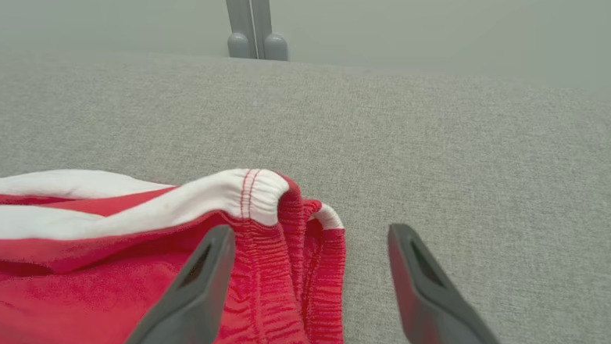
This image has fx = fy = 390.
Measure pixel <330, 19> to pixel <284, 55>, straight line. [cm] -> roughly 10.3 cm
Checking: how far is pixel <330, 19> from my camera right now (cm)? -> roughly 66.3 cm
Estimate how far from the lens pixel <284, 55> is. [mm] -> roughly 714 mm
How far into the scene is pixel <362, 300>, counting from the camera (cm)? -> roughly 18.8 cm
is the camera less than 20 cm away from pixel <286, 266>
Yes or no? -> yes
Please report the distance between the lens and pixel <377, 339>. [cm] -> roughly 17.4 cm
